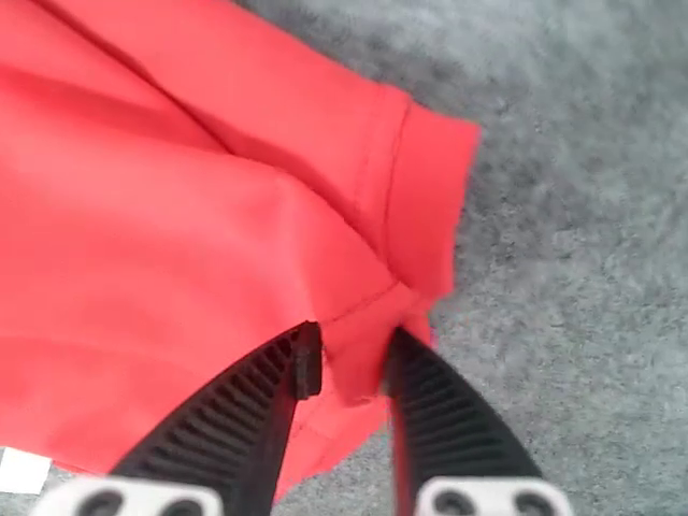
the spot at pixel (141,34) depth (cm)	12
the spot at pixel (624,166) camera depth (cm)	14
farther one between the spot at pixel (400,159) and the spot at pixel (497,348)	spot at pixel (497,348)
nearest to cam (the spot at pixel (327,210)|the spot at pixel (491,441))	spot at pixel (491,441)
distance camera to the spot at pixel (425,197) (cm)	13
